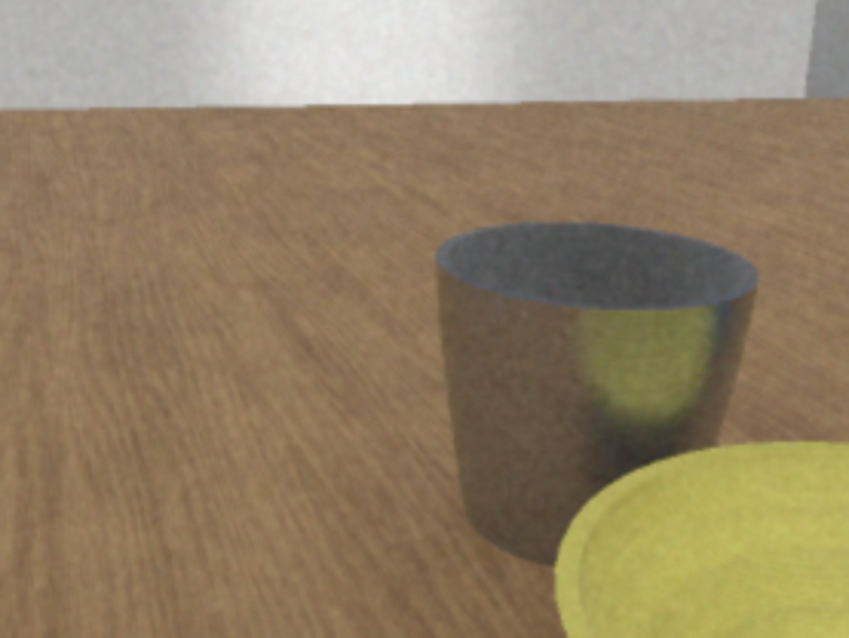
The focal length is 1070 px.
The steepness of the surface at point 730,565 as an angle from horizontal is 42 deg.
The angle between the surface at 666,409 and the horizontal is 82 deg.
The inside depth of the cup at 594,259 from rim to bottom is 63 millimetres.
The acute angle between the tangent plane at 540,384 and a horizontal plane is 83 deg.
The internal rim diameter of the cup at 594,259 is 71 millimetres.
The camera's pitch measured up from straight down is 71 deg.
